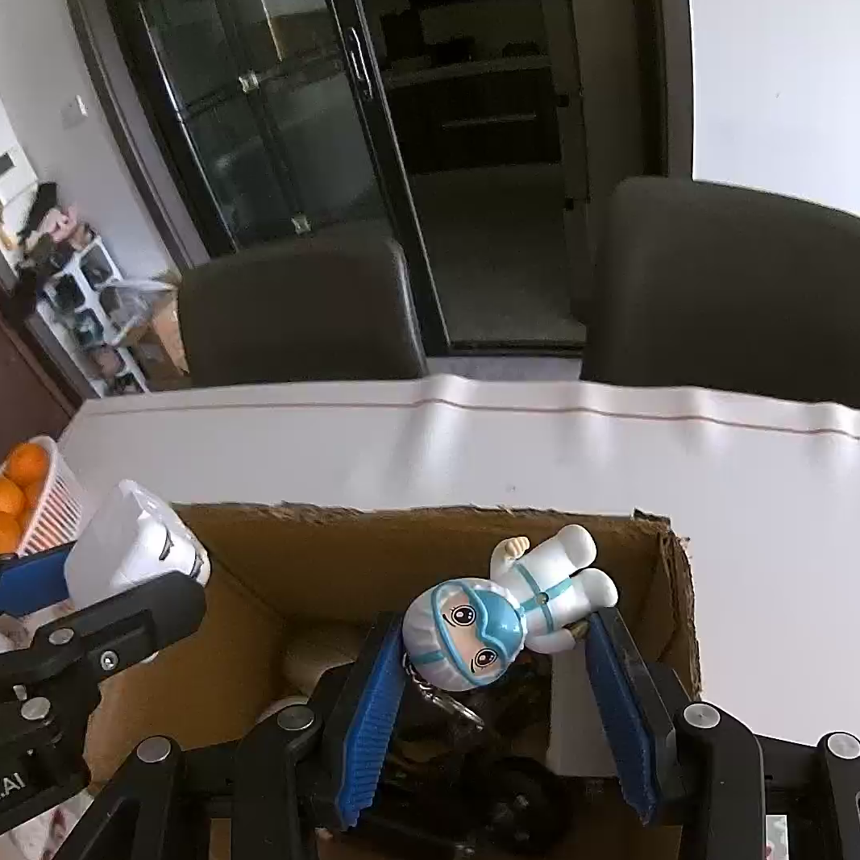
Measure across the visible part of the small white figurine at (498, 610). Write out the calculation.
Actual size ≈ 4.8 cm
Endpoints: (407, 651), (595, 569)
Apparent size = √((595 − 407)² + (651 − 569)²) = 205 px
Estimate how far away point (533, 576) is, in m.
0.113
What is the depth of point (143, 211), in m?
1.115
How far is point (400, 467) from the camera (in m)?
0.403
